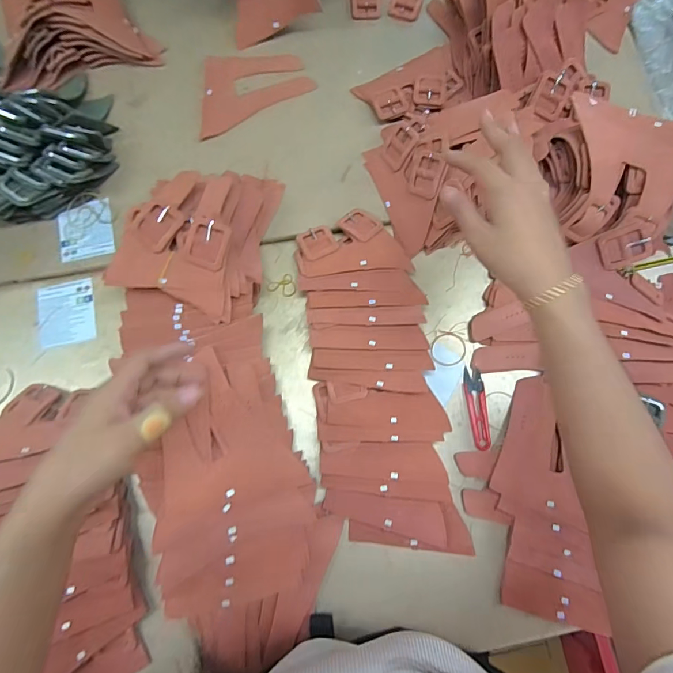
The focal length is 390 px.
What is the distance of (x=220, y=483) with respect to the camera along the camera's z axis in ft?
1.346

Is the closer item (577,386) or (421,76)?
(577,386)

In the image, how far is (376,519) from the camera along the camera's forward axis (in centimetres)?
45.2

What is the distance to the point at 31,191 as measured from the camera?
490 mm

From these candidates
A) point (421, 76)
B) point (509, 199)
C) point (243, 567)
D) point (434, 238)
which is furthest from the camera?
point (421, 76)

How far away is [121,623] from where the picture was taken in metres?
0.422

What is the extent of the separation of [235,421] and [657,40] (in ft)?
2.746

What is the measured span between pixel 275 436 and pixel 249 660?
0.229 meters

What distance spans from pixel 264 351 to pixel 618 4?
0.775 meters

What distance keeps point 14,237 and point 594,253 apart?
755 mm

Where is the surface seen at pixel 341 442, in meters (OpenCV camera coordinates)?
(0.006, 0.125, 0.462)

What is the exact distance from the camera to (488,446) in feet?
1.575

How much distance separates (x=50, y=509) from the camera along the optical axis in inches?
9.64

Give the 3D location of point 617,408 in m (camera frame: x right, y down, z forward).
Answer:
(0.216, 0.055, 0.302)

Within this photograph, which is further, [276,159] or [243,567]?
[276,159]

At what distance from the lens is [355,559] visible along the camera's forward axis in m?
0.451

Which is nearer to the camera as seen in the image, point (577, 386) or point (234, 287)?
point (577, 386)

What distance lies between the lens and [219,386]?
435mm

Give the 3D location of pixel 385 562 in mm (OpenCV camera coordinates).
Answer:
(56, 261, 454)

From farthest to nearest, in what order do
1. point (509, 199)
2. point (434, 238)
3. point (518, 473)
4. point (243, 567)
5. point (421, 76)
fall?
point (421, 76)
point (434, 238)
point (518, 473)
point (243, 567)
point (509, 199)

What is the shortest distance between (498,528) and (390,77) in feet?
2.057

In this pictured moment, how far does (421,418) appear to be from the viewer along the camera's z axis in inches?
18.28

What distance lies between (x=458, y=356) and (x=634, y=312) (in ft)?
0.688
